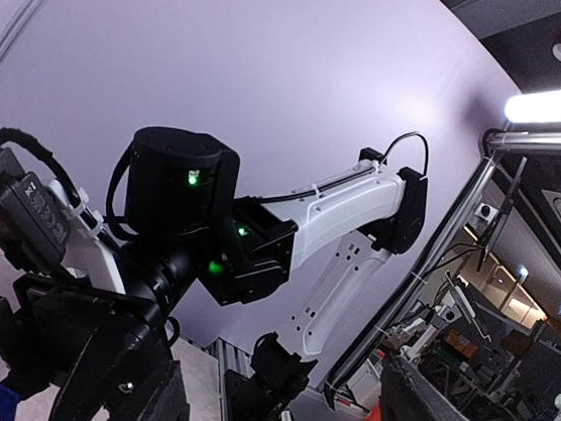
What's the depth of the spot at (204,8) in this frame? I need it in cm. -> 60.8 cm
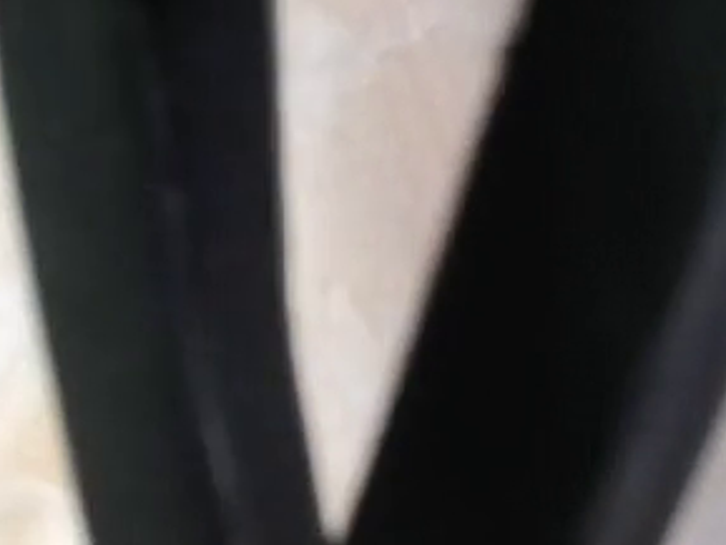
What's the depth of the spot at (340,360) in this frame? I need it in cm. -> 23.9 cm
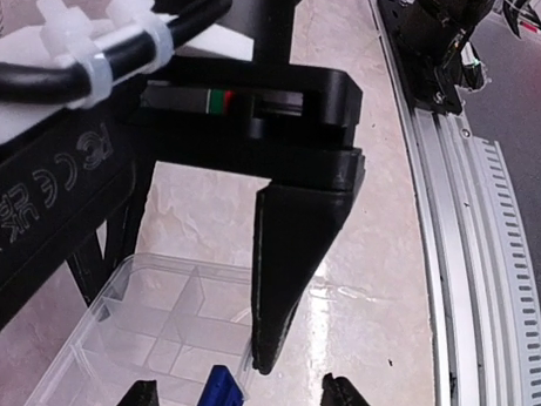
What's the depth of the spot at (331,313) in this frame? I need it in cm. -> 27.9 cm
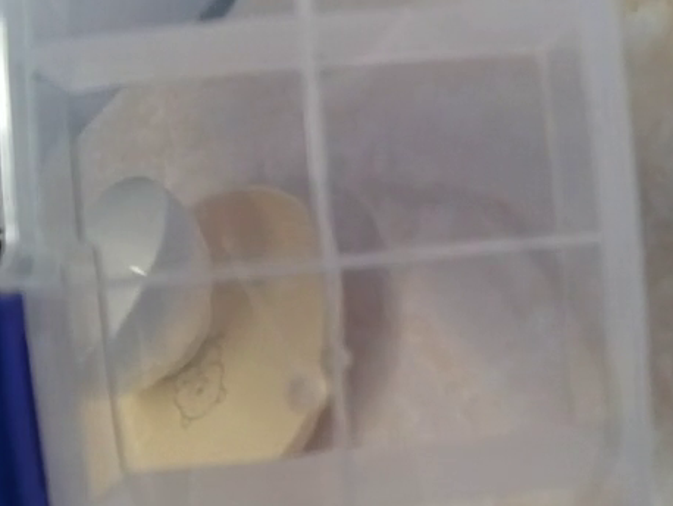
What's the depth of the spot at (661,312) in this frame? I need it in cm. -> 24.4 cm
